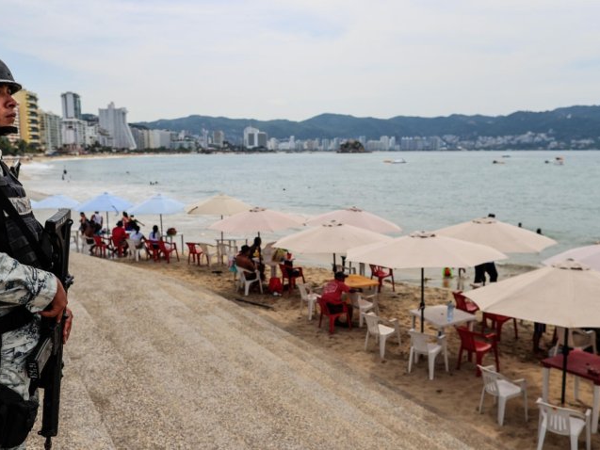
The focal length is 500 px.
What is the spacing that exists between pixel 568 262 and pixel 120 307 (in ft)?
21.3

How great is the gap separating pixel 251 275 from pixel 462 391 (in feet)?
20.3

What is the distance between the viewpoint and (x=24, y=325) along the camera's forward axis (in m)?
2.04

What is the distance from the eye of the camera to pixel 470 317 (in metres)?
8.57

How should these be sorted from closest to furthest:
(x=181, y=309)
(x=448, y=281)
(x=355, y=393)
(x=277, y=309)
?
(x=355, y=393) → (x=181, y=309) → (x=277, y=309) → (x=448, y=281)

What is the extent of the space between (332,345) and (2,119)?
753 centimetres

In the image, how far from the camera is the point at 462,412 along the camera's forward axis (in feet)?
21.3

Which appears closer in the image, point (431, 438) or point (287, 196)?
point (431, 438)

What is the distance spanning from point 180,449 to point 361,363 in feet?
14.6

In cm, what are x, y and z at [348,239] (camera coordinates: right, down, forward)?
(99, 30, 1020)

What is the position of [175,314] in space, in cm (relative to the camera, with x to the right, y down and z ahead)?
(-198, 143, 787)

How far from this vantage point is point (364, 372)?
295 inches

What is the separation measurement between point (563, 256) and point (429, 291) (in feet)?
15.6

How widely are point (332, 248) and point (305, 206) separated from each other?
35.9m

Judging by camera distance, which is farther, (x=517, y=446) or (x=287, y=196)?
(x=287, y=196)

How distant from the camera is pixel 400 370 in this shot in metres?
7.79

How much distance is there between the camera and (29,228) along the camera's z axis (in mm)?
2069

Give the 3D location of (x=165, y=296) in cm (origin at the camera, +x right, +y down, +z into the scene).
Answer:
(-243, 129, 894)

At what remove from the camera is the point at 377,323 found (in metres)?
8.34

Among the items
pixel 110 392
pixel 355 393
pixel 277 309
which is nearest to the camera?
pixel 110 392

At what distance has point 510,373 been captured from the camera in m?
7.82

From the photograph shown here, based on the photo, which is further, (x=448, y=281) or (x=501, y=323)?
(x=448, y=281)

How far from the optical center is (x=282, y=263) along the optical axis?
42.1ft
